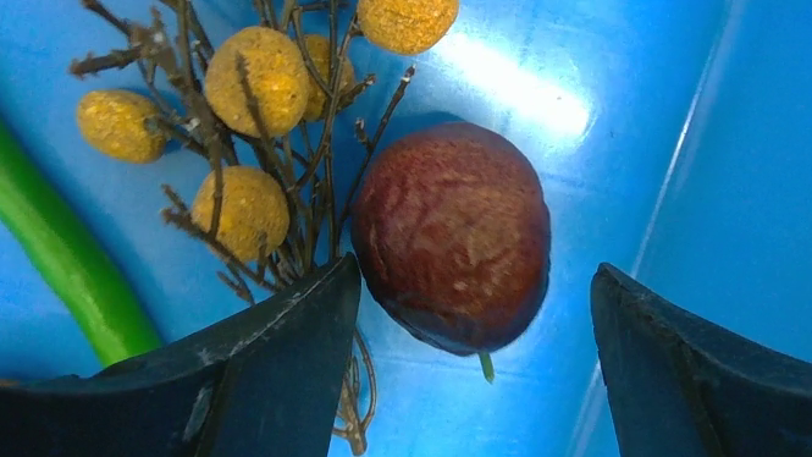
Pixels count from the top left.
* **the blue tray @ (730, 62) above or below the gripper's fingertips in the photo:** above
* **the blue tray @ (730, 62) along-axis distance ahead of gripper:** 64 mm
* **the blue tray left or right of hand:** right
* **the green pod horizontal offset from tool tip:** left: 112 mm
